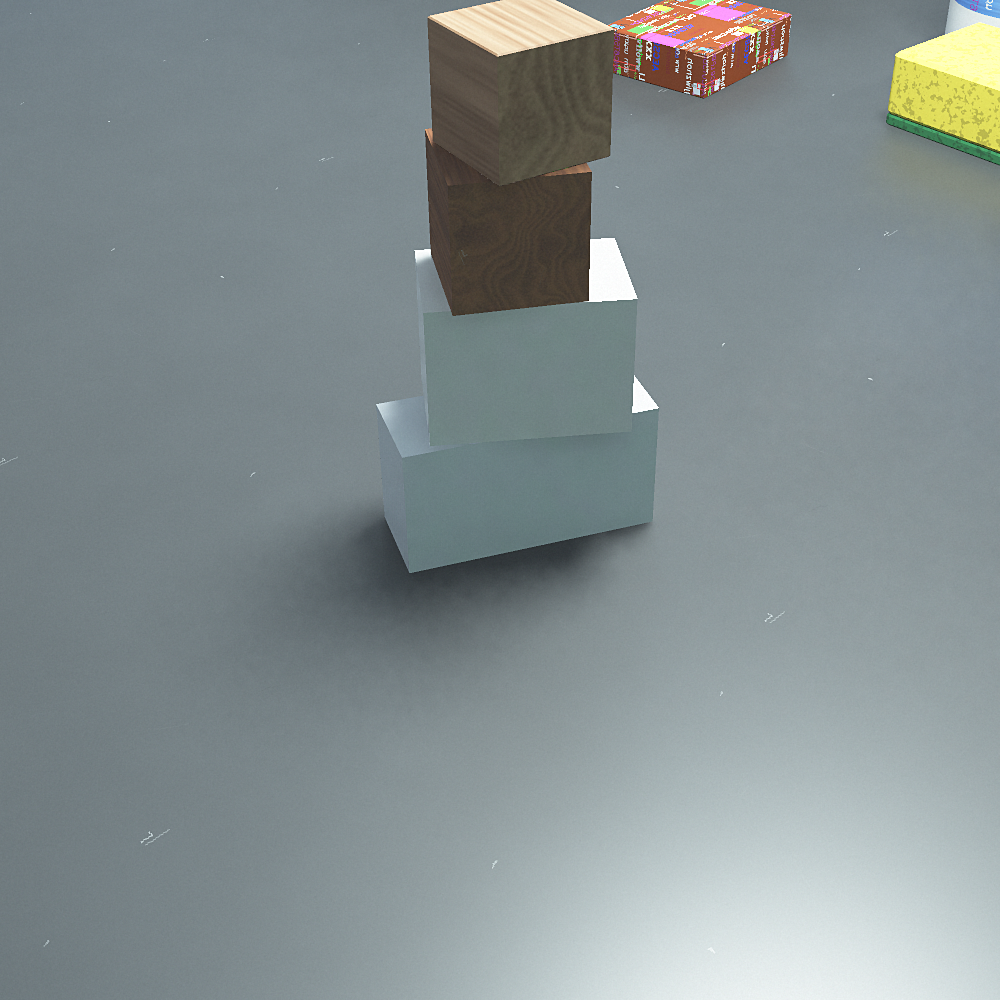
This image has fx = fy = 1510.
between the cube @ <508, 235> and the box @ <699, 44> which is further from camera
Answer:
box
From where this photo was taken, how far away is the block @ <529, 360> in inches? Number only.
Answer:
19
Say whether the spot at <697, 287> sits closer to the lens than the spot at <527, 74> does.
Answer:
No
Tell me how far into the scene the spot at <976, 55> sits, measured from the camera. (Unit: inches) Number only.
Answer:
31
